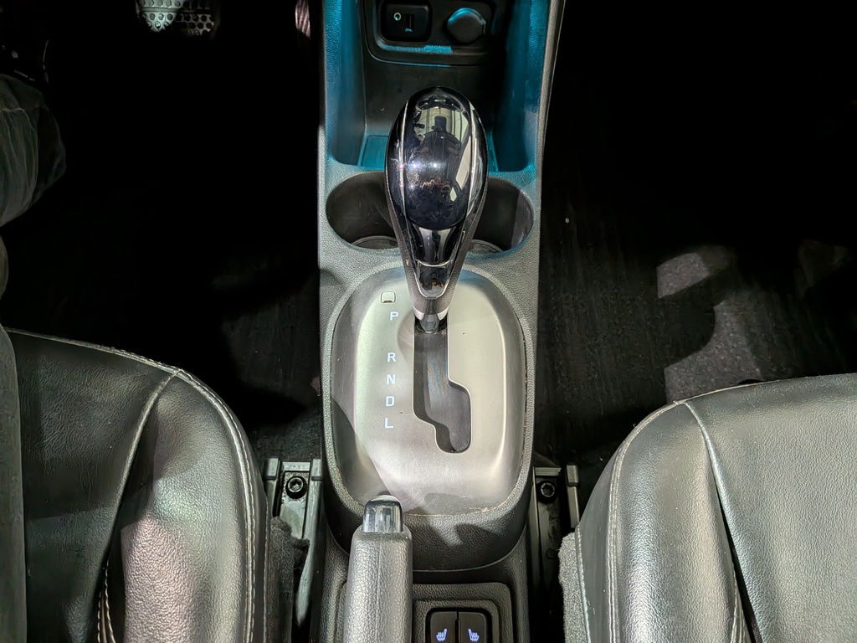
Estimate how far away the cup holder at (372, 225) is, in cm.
46.0
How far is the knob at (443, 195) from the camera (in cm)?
32.8
